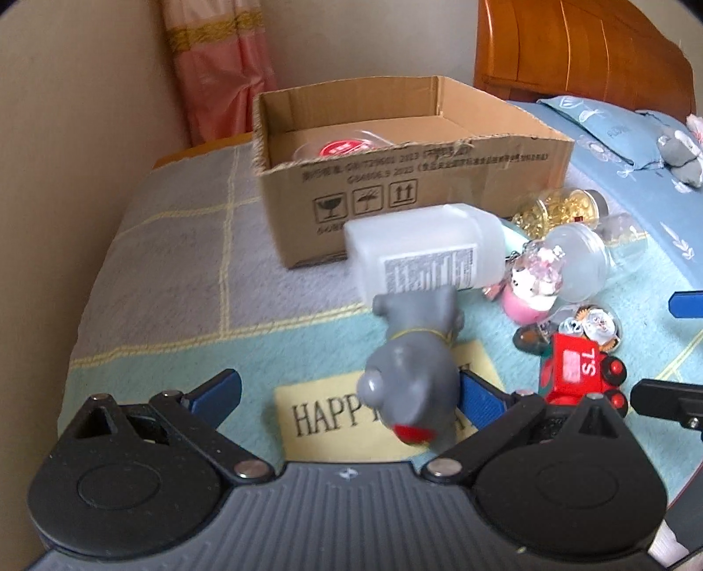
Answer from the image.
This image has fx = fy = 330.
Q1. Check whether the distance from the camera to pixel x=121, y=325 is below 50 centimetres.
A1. yes

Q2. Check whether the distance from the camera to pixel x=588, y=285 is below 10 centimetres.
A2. no

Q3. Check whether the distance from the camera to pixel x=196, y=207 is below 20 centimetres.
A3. no

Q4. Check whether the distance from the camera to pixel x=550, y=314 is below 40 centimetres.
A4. yes

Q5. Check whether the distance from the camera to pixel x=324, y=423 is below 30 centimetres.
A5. yes

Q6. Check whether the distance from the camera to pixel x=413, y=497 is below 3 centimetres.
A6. no

